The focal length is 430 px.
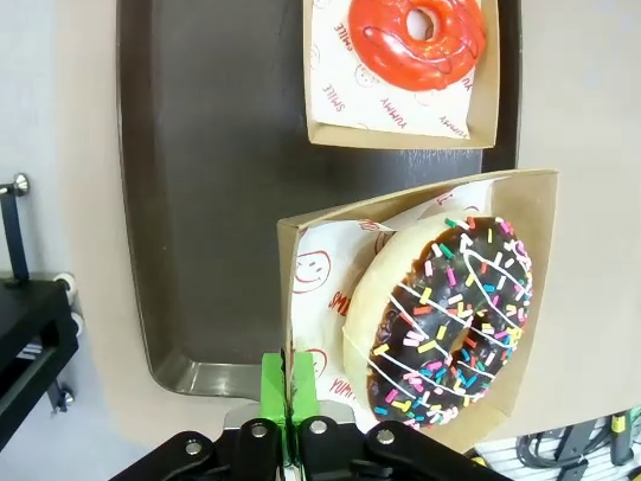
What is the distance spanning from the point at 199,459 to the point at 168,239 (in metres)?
0.26

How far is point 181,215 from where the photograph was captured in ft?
1.04

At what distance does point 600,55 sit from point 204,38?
329mm

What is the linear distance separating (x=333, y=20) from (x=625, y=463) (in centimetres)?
92.4

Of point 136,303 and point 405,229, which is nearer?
point 405,229

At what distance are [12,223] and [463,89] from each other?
51.89 inches

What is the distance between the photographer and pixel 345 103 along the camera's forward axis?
29.1 cm

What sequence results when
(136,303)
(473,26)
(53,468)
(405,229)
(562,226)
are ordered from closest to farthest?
(405,229) → (473,26) → (136,303) → (562,226) → (53,468)

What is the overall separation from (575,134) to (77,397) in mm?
1661

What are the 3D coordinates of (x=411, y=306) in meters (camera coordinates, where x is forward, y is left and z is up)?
(0.151, -0.033, -0.024)

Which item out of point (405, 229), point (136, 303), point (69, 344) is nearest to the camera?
point (405, 229)

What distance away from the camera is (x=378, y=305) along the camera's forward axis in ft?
0.50

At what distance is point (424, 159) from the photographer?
31.3cm

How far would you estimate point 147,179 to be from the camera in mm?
299

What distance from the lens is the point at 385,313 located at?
15.2cm

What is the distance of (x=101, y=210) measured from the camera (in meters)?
0.31

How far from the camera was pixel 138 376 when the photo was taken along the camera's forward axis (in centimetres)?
36.4

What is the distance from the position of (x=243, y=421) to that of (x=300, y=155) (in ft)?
0.75

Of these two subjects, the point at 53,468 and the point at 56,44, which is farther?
the point at 53,468

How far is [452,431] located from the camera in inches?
7.96

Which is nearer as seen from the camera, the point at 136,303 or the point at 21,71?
the point at 136,303

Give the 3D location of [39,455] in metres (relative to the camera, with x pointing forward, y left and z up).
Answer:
(1.463, 1.255, -0.974)

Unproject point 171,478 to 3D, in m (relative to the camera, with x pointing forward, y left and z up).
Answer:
(0.083, 0.033, -0.054)
